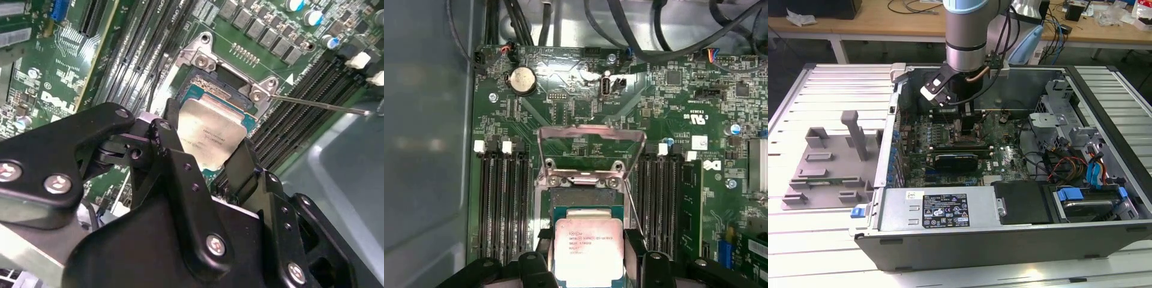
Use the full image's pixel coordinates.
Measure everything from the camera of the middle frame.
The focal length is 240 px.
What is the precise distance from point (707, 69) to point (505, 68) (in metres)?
0.17

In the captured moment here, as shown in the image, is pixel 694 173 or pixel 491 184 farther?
pixel 491 184

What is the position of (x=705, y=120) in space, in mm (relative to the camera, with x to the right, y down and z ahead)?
(107, -22, 195)

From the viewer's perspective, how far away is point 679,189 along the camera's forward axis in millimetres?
187

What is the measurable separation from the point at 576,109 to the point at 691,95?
0.10 m

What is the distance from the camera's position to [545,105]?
0.19 meters

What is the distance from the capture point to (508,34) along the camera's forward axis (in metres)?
0.21

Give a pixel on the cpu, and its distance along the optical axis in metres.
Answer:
(588, 247), 0.142 metres

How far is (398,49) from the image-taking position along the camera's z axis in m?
0.11

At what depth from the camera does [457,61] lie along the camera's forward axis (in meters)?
0.17

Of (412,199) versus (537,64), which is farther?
(537,64)

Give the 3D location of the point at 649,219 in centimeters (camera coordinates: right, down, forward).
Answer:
(5.9, 5.7, 18.9)

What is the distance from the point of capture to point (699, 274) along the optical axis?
0.10 metres

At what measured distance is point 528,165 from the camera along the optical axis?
0.625 feet

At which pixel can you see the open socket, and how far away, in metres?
(581, 200), 0.153 metres

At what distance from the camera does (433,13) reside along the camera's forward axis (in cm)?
13.7

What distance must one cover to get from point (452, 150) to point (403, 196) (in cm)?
5.3

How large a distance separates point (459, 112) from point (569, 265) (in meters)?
0.13

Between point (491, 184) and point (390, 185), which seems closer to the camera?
point (390, 185)
